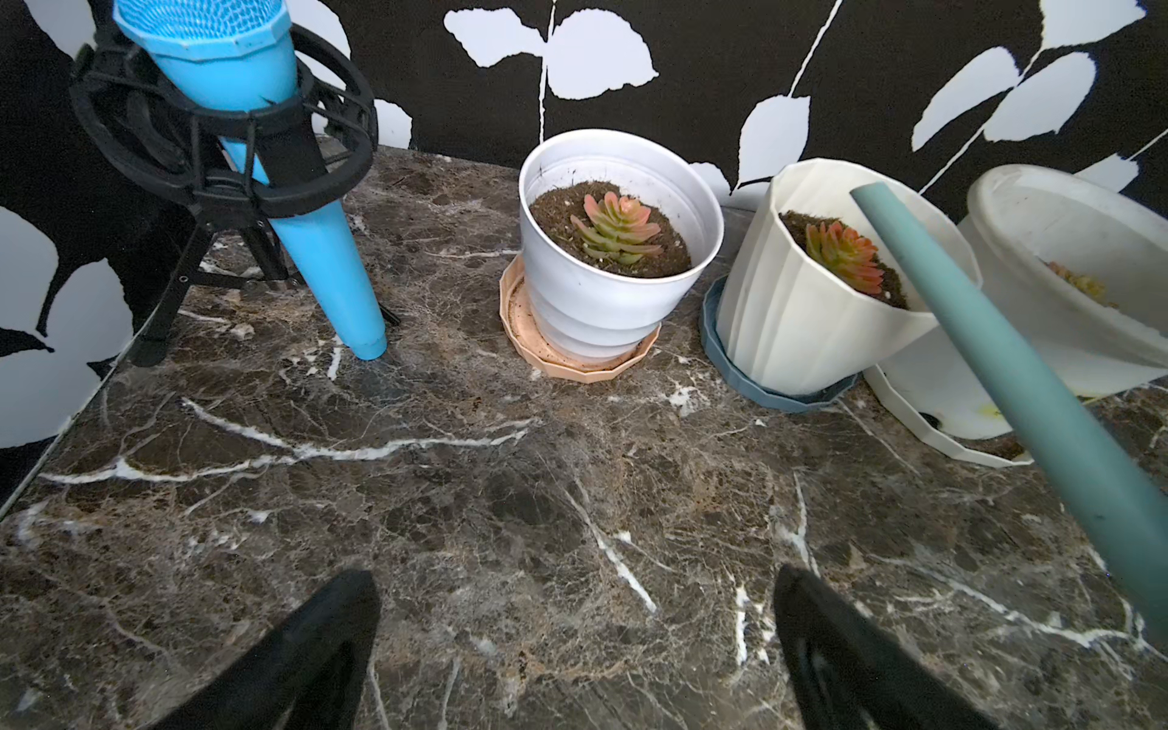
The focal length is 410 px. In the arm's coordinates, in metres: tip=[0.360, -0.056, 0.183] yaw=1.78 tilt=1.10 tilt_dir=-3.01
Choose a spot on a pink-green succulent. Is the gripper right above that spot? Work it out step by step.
Pink-green succulent: pixel (622, 232)
Going straight down, the gripper lands at: (530, 636)
Gap right in the image ≈ 0.043 m
Gap up in the image ≈ 0.202 m
Image right, in the arm's axes = (cos(yaw), sin(yaw)) = (cos(1.78), sin(1.78)) = (-0.208, 0.978)
Image up, in the arm's axes = (-sin(yaw), cos(yaw)) = (-0.978, -0.208)
Move = gap right · image right + gap up · image up = 0.043 · (-0.208, 0.978) + 0.202 · (-0.978, -0.208) = (-0.207, 0.000) m
New position = tip + move = (0.360, -0.056) + (-0.207, 0.000) = (0.153, -0.056) m
Length of the move = √((-0.207)² + 0.000²) = 0.207 m
Lined up (within 0.02 m)? 0.207 ≥ 0.02, so no
